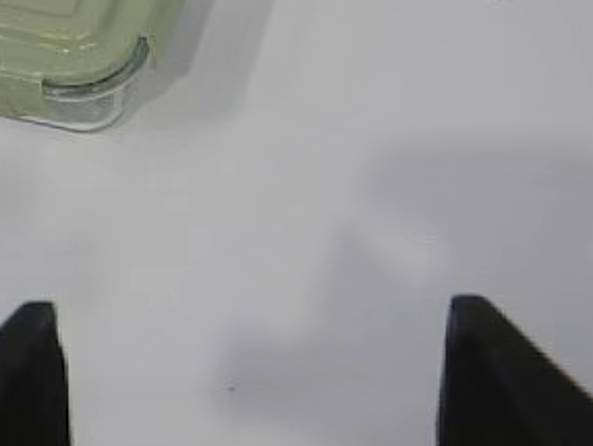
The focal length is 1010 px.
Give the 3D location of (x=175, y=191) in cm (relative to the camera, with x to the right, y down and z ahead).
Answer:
(-4.9, -1.3, 41.0)

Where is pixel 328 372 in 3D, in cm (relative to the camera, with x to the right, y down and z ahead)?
(1.2, 5.4, 37.5)

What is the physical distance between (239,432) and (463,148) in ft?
0.508

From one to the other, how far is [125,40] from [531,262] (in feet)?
0.591

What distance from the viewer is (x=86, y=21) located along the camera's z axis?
381mm

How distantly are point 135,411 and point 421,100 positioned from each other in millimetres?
182

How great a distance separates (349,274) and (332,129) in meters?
0.070

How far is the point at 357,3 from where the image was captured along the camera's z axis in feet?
1.538

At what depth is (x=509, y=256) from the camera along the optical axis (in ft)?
1.328

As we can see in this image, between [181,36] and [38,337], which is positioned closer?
[38,337]

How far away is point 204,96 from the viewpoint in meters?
0.436

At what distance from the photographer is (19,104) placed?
40.1 centimetres

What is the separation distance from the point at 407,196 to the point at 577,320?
81 millimetres

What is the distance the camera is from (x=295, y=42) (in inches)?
17.88

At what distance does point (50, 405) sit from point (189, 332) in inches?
10.68

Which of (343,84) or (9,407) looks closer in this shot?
(9,407)

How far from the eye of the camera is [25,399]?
99 mm

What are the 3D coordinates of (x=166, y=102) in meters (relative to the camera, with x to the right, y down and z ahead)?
(-0.056, -0.052, 0.433)

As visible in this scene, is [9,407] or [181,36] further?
[181,36]

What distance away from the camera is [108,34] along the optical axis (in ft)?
1.261

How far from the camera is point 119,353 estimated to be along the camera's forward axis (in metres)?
0.373
